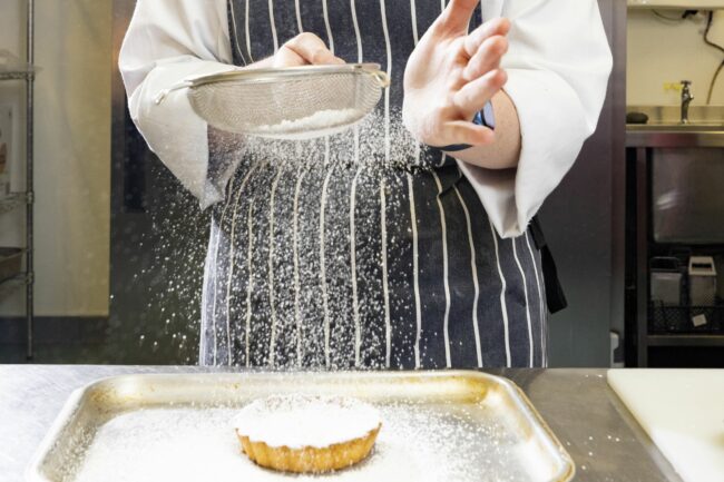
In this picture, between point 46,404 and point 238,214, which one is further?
point 238,214

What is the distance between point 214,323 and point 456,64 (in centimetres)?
57

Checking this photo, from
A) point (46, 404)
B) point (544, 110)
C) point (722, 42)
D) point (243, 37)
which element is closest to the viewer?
point (46, 404)

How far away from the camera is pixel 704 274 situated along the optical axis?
2.83 meters

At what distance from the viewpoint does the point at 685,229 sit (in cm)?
273

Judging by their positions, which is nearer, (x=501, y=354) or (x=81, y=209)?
(x=501, y=354)

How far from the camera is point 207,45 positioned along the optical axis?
1.26 metres

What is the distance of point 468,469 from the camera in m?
0.70

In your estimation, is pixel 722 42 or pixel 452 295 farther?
pixel 722 42

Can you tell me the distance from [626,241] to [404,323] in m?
1.86

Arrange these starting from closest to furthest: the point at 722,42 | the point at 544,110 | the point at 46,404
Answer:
the point at 46,404 < the point at 544,110 < the point at 722,42

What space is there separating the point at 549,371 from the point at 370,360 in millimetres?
261

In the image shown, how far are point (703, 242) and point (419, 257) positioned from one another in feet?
6.35

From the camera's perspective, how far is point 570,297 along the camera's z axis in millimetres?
2311

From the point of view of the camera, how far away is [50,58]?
3484 mm

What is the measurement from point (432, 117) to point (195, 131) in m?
0.43

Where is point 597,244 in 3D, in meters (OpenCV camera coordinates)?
(0.64, 0.01, 2.30)

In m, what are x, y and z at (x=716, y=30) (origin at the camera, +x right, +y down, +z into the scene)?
(1.43, -0.85, 3.43)

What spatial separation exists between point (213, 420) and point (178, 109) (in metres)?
0.47

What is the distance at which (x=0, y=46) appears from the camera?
11.3 ft

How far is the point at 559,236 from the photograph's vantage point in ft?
7.54

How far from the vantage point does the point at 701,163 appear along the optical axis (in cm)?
271

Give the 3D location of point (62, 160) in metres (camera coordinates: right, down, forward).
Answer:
(-1.24, -0.33, 3.53)
